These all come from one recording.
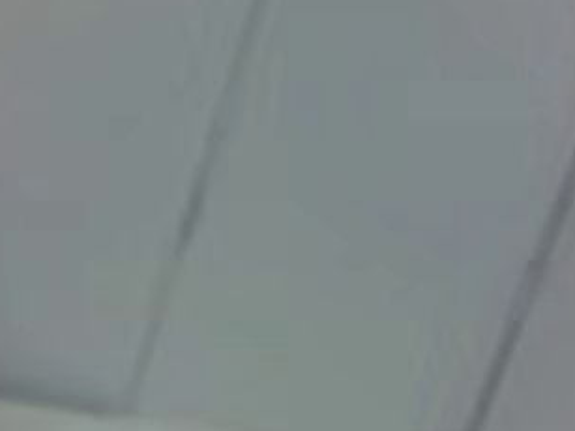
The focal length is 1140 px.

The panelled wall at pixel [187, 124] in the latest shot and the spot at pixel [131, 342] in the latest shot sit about 185mm from each other.
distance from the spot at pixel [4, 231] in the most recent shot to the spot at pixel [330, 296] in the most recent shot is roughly 319mm
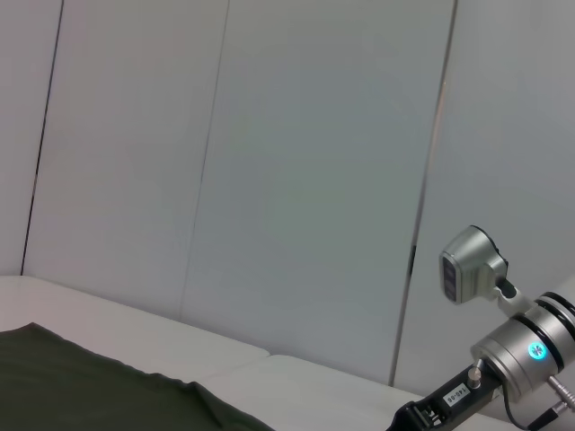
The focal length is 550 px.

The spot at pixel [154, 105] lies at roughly 1018mm from the camera.
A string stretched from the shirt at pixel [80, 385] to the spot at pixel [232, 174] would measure 447mm.
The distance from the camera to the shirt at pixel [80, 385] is 598mm.
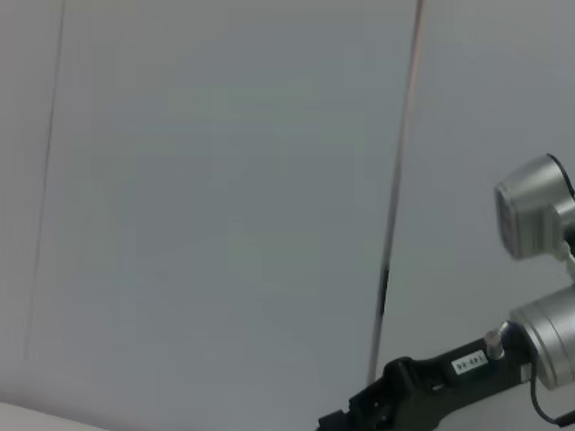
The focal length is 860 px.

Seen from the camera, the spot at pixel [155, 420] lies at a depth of 883mm.
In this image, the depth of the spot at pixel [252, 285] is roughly 851mm.
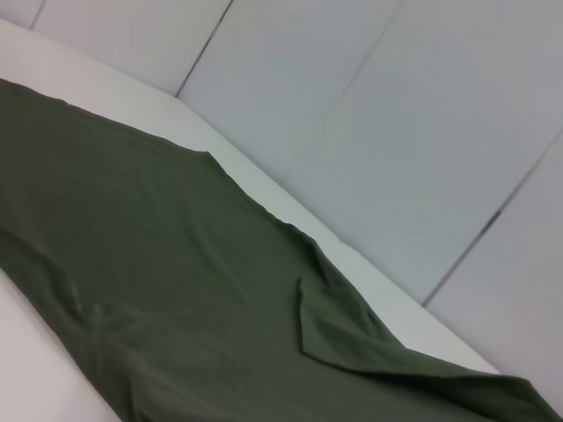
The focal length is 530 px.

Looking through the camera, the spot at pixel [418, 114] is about 991mm away.
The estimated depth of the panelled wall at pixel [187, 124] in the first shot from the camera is 921mm.
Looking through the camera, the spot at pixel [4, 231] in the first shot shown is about 855mm away.
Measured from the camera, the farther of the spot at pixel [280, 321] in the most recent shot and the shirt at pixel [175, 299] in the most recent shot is the spot at pixel [280, 321] in the most recent shot.
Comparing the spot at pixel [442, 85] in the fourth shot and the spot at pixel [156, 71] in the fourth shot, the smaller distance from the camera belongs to the spot at pixel [442, 85] in the fourth shot.
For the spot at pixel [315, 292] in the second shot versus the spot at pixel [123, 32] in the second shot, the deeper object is the spot at pixel [123, 32] in the second shot.
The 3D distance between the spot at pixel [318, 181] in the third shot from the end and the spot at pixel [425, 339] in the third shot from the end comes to 287mm.
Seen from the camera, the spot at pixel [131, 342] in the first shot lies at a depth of 935mm.
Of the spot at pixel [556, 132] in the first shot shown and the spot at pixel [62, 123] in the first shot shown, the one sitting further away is the spot at pixel [556, 132] in the first shot shown.
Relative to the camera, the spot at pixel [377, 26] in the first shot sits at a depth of 998mm.
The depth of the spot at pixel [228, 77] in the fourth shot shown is 1261mm.
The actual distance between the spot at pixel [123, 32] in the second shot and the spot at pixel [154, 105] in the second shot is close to 162mm.
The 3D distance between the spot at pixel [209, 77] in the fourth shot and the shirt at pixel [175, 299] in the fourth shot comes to 956mm.
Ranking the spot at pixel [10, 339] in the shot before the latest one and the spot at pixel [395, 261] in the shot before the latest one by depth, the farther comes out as the spot at pixel [10, 339] in the shot before the latest one.
